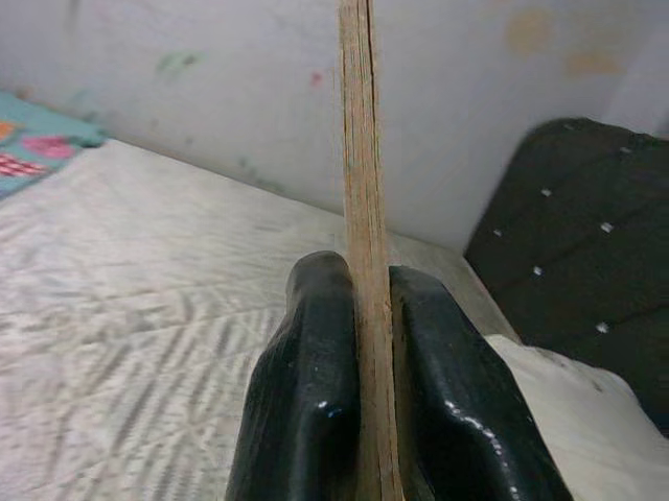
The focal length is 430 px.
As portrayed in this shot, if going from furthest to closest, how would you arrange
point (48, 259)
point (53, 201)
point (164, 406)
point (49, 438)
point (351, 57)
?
point (53, 201), point (48, 259), point (164, 406), point (49, 438), point (351, 57)

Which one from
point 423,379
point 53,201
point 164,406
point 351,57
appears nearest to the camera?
point 423,379

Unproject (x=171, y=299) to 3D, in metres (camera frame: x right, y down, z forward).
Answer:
(-0.302, 0.086, 0.744)

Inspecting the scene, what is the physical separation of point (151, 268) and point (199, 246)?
5.83 inches

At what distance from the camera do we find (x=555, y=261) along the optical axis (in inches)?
41.04

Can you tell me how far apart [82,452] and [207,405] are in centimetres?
15.2

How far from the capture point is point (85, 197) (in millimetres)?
947

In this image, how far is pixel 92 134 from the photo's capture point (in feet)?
4.090

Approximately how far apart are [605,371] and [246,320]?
0.695 m

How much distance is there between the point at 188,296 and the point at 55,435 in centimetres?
32.5

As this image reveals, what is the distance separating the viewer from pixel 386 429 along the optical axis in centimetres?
7.1

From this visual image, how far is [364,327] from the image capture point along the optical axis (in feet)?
0.259

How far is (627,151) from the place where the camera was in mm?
967

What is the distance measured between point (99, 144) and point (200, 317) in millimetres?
823

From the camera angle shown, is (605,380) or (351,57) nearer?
(351,57)

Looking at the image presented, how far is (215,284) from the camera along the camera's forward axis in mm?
829

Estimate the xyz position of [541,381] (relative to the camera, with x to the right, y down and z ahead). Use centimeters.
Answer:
(31.6, 20.9, 67.4)

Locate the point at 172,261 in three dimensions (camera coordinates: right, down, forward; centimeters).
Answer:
(-34.1, 2.2, 84.6)

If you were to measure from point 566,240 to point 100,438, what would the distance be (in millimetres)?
1014

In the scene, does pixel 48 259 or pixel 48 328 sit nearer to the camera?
pixel 48 328

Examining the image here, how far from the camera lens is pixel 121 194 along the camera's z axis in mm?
1018

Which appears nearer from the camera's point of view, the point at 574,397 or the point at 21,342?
the point at 21,342

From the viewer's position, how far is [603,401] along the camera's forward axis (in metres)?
0.644
